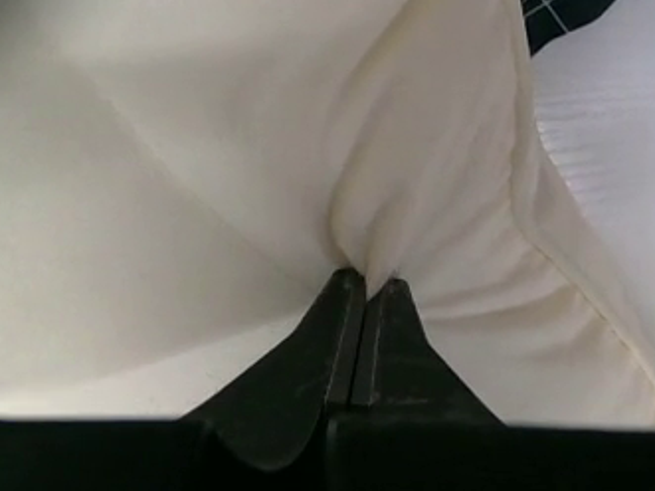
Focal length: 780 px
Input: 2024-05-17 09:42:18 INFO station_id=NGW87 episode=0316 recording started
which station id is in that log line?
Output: NGW87
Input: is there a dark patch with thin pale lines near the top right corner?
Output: Yes, there is
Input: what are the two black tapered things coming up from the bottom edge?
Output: The gripper's fingers
Input: I'd like to know the distance between the spot at (218, 119) and the spot at pixel (177, 103). [cm] Round it. Leave out the unit.
Output: 1
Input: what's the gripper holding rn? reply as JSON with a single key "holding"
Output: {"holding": "cream fabric"}
Input: Order the spot at pixel (618, 135) and the spot at (218, 119) by distance to the camera: which is closest?
Output: spot at (218, 119)
